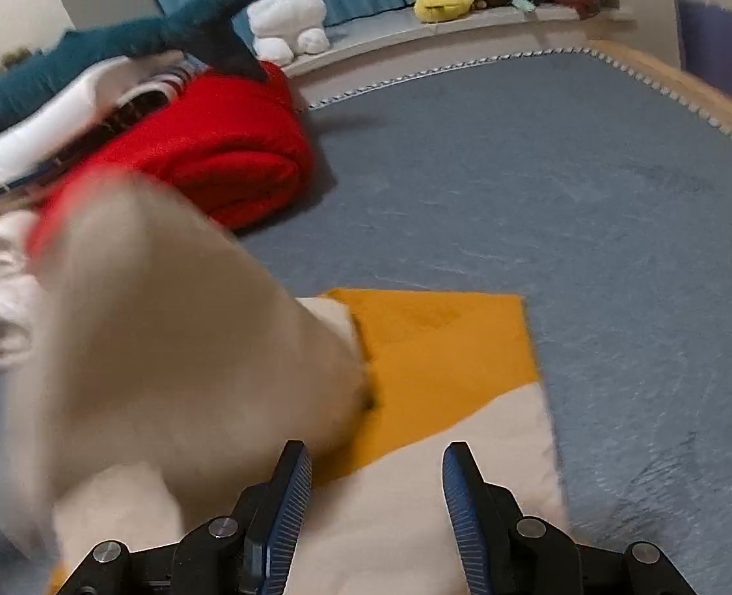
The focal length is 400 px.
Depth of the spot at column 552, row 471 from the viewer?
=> about 244 mm
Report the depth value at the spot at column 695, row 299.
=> about 313 mm
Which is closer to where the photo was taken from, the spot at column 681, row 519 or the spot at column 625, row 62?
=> the spot at column 681, row 519
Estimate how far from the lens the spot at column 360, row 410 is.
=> about 321 mm
